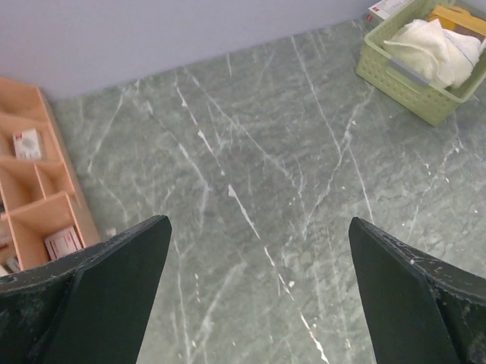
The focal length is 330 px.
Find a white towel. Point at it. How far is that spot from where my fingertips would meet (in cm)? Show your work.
Where the fingertips would meet: at (258, 222), depth ≈ 14.9 cm
White towel: at (441, 52), depth ≈ 60.7 cm
Forward = object depth − fingertip depth = 60.7 − 14.9 = 45.8 cm
Right of the fingertips ≈ 32.3 cm
Down from the fingertips ≈ -26.3 cm
Distance = √(forward² + right² + down²) = √(45.8² + 32.3² + (-26.3)²) = 61.9 cm
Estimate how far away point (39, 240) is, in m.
0.41
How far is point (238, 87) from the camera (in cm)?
61.1
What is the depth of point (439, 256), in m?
0.49
